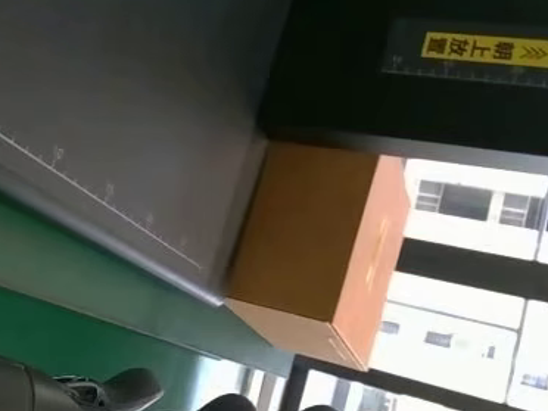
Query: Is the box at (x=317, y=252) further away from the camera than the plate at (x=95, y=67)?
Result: Yep.
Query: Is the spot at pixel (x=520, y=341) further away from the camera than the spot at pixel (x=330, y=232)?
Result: Yep.
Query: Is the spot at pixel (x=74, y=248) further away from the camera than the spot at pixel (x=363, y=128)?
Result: Nope.
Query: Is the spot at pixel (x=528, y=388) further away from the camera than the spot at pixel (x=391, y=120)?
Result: Yep.
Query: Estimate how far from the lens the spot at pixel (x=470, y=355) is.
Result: 301.2 cm.
